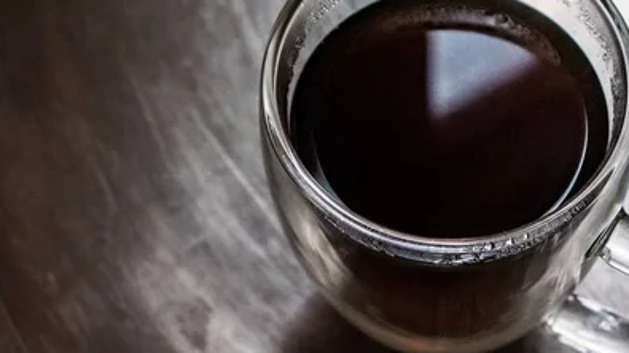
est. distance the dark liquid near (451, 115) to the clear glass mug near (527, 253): 4.7cm
